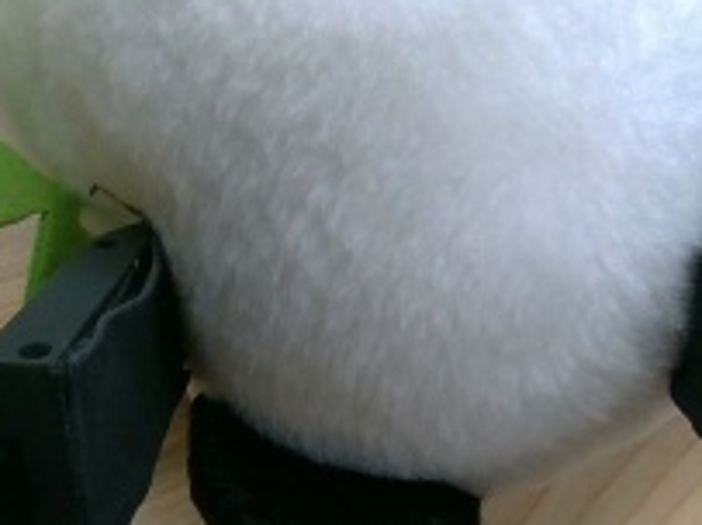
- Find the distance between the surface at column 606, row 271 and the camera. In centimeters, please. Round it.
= 8
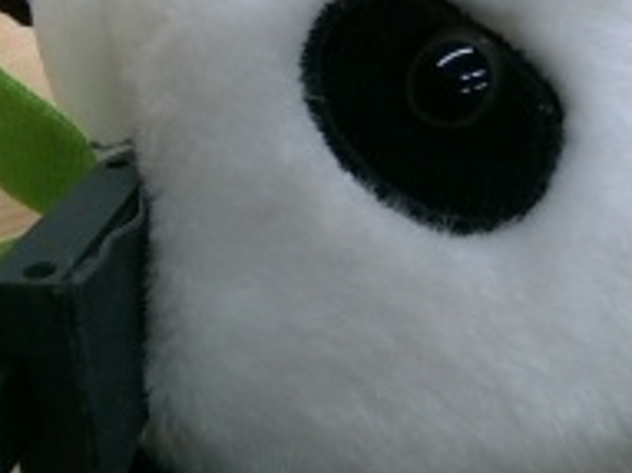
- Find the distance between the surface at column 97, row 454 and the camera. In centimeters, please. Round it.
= 7
